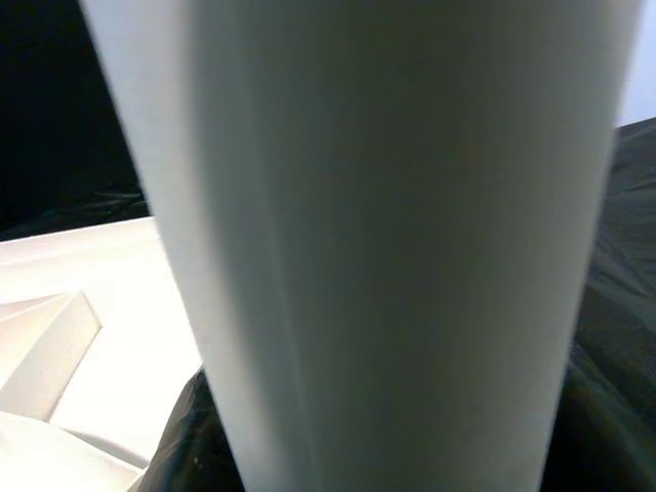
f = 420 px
The camera sees the spot at <567, 82> at a depth of 0.068 m.
From the lens, the spot at <234, 109> is about 0.042 m away.
Between the spot at <8, 245> and the spot at <554, 84>, the one more in the foreground is the spot at <554, 84>.
Relative to the camera, the spot at <281, 370> sits at a depth of 0.055 m.
The camera sees the spot at <251, 219> at a depth of 0.046 m.
Looking through the camera, the spot at <161, 120> is about 0.049 m away.
The segment joining the spot at <554, 84> and the spot at <8, 245> has a length of 0.430 m.
